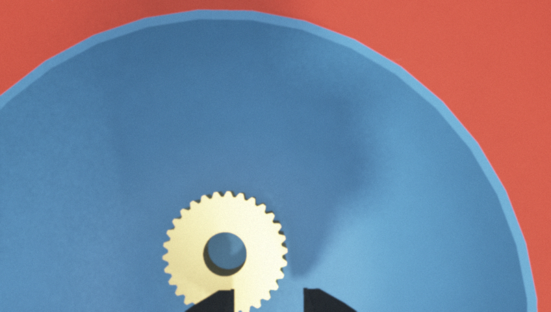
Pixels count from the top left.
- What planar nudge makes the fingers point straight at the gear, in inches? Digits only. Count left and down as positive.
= 1.0, -0.5
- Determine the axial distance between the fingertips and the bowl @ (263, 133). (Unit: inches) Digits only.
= 0.8
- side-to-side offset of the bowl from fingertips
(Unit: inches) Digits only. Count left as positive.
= 0.1
